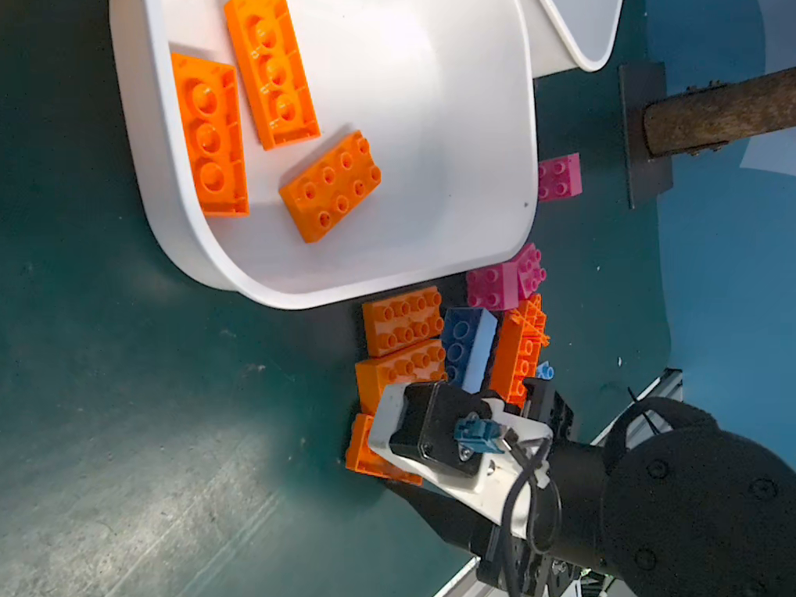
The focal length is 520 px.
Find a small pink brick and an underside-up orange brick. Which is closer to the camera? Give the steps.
Small pink brick: at (561, 182), depth: about 44.4 cm
Underside-up orange brick: at (342, 179), depth: about 29.0 cm
Depths: 29.0 < 44.4
Answer: underside-up orange brick
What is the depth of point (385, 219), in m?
0.330
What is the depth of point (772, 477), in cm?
18.2
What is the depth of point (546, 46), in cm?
35.8
